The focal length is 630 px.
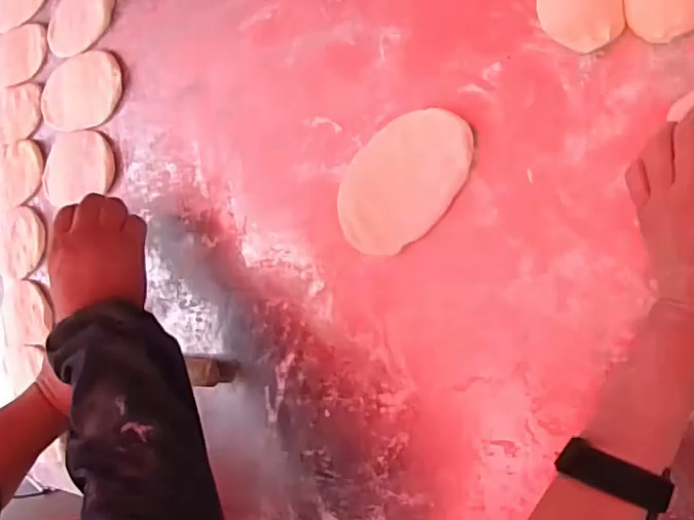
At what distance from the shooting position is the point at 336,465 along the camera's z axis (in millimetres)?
538

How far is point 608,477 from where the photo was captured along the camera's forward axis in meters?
0.31

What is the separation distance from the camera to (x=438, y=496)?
0.49 meters

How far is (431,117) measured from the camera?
0.46 meters

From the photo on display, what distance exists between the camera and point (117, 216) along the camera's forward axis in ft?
1.82

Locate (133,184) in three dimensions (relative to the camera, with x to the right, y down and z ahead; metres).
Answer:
(-0.231, -0.081, 0.643)

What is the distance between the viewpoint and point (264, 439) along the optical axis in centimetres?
57.8

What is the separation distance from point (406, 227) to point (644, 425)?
23.8 centimetres

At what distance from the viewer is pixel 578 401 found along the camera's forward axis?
43.4 centimetres

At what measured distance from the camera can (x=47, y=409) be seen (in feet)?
2.10

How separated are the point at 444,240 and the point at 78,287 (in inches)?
12.40

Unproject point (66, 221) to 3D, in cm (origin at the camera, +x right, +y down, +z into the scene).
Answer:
(-26.4, -3.8, 54.5)

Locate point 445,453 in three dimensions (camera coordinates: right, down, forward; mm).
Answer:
(75, 155, 485)

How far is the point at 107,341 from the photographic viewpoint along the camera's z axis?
462 mm

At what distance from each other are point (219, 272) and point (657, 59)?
0.42 metres
